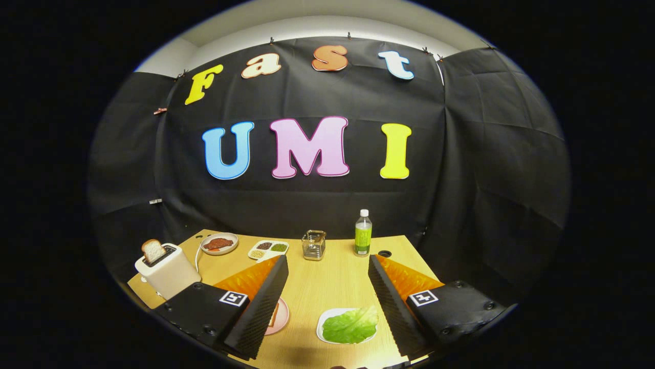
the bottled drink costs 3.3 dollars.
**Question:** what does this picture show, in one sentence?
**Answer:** a fisheye view of a wooden table with food, a toaster and a bottle on it, seen between two gripper fingers, with colourful letters on a black curtain behind.

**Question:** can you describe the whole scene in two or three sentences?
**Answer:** a light wooden table holds a white toaster with bread in it, a plate of green leaves, some other dishes, a clear glass container and a bottle with a green label. behind it hangs a black curtain with big colourful letters spelling "fast umi". two black and orange gripper fingers reach in from the bottom of the round fisheye view.

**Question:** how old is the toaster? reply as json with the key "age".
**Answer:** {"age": "can't tell from the photo"}

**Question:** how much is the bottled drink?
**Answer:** the bottled drink costs 3.3 dollars.

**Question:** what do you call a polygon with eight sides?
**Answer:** it's called an octagon.

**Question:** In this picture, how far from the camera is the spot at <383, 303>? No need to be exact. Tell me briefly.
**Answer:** Approximately 9 cm.

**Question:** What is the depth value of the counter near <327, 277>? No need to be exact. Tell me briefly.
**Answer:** Its depth is about 50 cm.

